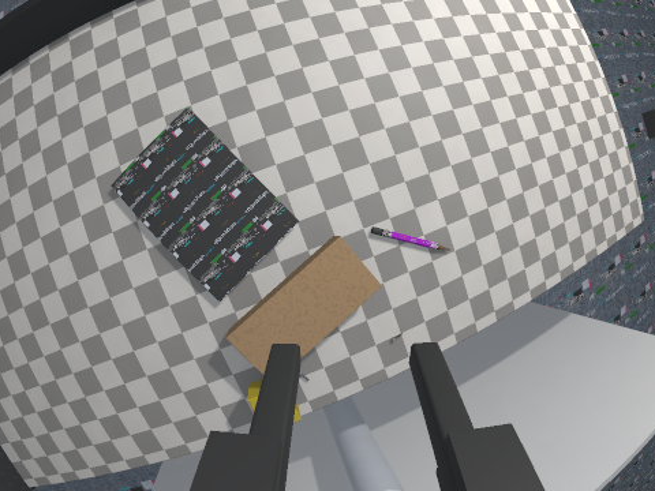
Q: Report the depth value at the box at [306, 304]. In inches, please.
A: approx. 18.0 in
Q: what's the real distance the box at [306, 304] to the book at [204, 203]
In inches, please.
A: approx. 7.6 in
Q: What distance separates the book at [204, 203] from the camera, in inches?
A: approx. 18.2 in
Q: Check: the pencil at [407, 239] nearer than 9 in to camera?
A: no
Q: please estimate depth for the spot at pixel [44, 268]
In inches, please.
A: approx. 17.0 in
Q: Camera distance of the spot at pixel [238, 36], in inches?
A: approx. 18.4 in
